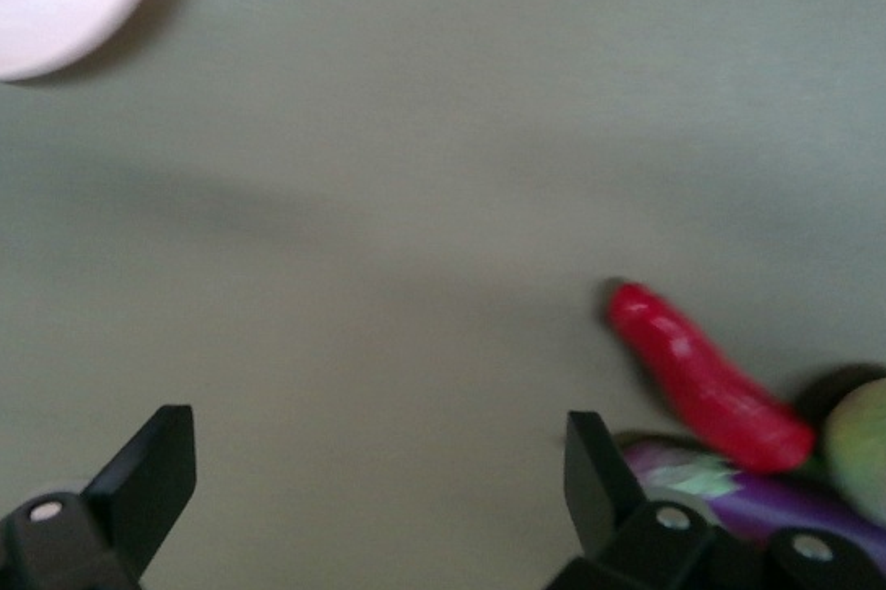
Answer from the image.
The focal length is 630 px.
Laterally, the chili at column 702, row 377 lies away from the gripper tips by 15.6 centimetres right.
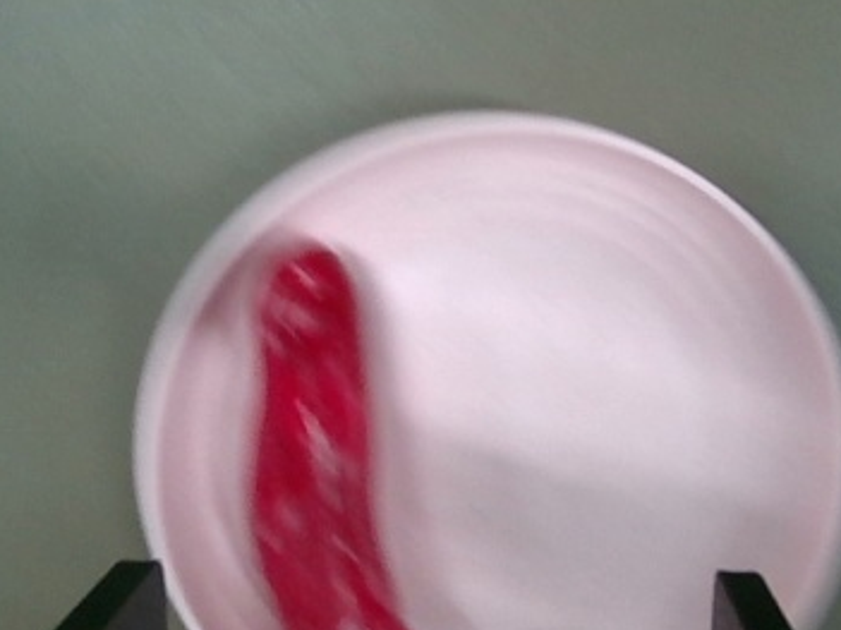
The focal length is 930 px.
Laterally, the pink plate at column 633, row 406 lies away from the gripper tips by 5.1 centimetres right.
